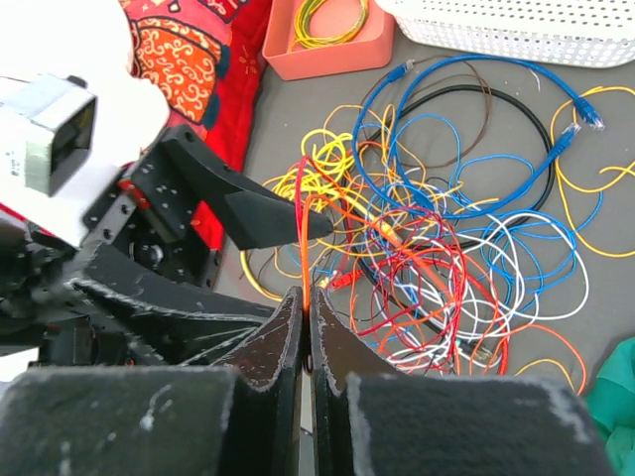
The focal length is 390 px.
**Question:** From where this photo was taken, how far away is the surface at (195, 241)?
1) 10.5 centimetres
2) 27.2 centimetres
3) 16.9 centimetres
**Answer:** 2

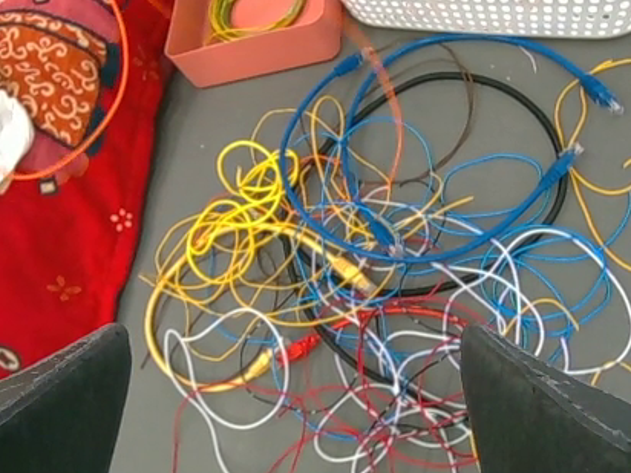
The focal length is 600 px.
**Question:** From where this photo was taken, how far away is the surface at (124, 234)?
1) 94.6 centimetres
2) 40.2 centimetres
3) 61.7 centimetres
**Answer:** 3

